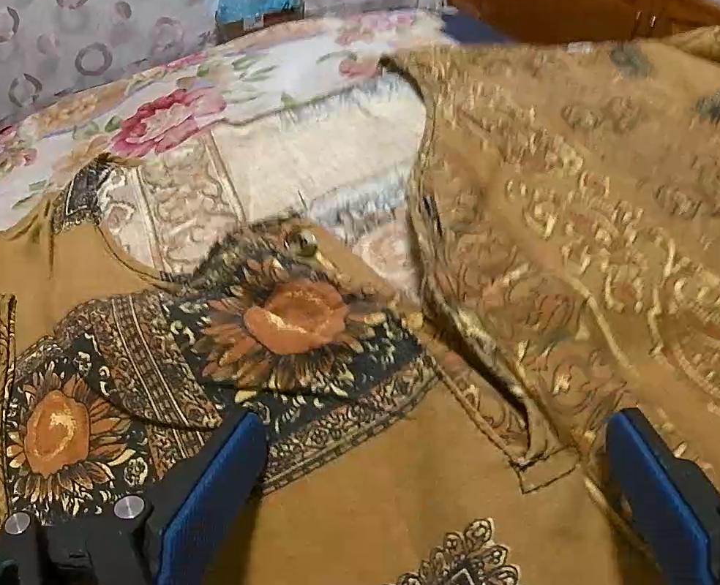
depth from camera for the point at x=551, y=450 Measured from the camera, the point at x=551, y=450 is 11.4 cm away.
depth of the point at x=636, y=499 Along the camera's viewing axis, the point at x=636, y=499 is 8.0 cm out.
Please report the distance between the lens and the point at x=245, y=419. The point at x=245, y=419 appears at a camera distance of 10.9 cm.
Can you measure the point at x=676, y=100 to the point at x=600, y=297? The point at x=676, y=100 and the point at x=600, y=297 are 17.0 cm apart.
